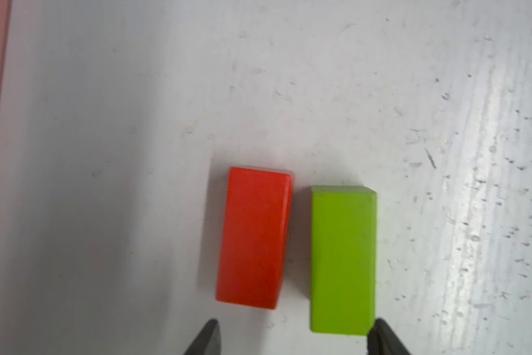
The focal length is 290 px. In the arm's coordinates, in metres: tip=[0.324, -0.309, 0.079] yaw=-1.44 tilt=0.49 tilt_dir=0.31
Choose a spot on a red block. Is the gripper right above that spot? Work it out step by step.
Red block: pixel (252, 238)
Going straight down, the gripper lands at: (305, 265)
Gap right in the picture ≈ -0.023 m
Gap up in the picture ≈ 0.019 m
Picture right, in the arm's axes = (cos(yaw), sin(yaw)) = (cos(-1.44), sin(-1.44)) = (0.130, -0.991)
Picture up, in the arm's axes = (-sin(yaw), cos(yaw)) = (0.991, 0.130)
Move = gap right × picture right + gap up × picture up = -0.023 × (0.130, -0.991) + 0.019 × (0.991, 0.130) = (0.016, 0.025) m
Target = tip + move = (0.324, -0.309) + (0.016, 0.025) = (0.340, -0.284) m
Distance to move = √(0.016² + 0.025²) = 0.030 m
Lined up (within 0.02 m)? 0.030 ≥ 0.02, so no
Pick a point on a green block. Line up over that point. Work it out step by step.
Green block: pixel (343, 259)
Going straight down, the gripper lands at: (305, 265)
Gap right in the picture ≈ 0.019 m
Gap up in the picture ≈ 0.012 m
Picture right, in the arm's axes = (cos(yaw), sin(yaw)) = (cos(-1.44), sin(-1.44)) = (0.130, -0.991)
Picture up, in the arm's axes = (-sin(yaw), cos(yaw)) = (0.991, 0.130)
Move = gap right × picture right + gap up × picture up = 0.019 × (0.130, -0.991) + 0.012 × (0.991, 0.130) = (0.014, -0.017) m
Target = tip + move = (0.324, -0.309) + (0.014, -0.017) = (0.338, -0.326) m
Distance to move = √(0.014² + (-0.017)²) = 0.022 m
Lined up before the move (within 0.02 m)? 0.022 ≥ 0.02, so no
